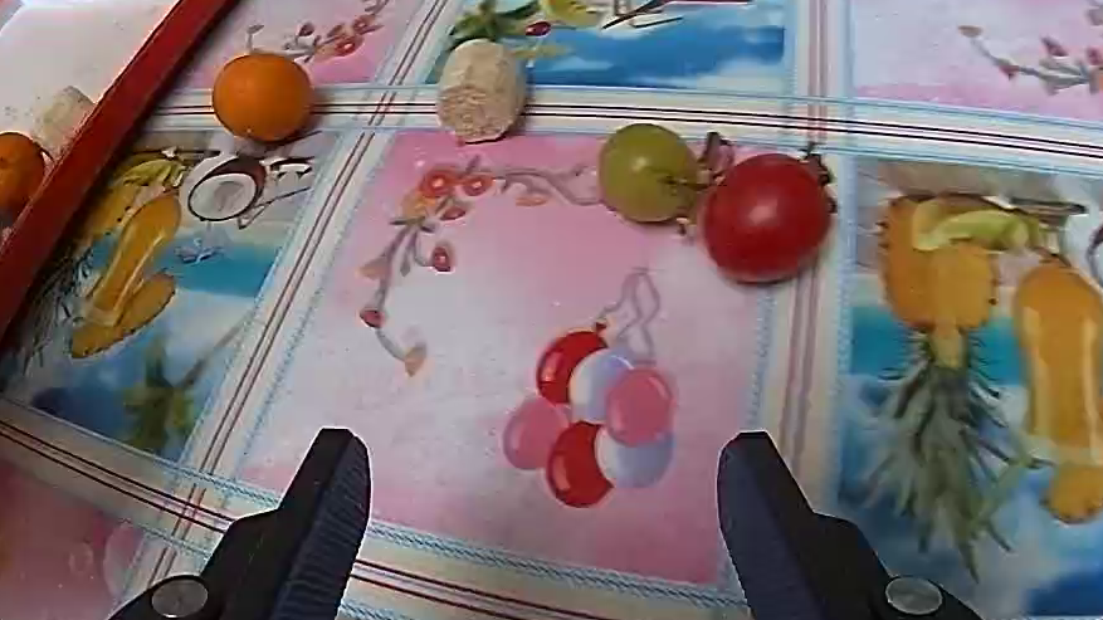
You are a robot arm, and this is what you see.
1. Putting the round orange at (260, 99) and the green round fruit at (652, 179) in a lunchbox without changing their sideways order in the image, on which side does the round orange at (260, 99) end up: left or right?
left
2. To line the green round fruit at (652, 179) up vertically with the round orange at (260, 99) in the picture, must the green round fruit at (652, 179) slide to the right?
no
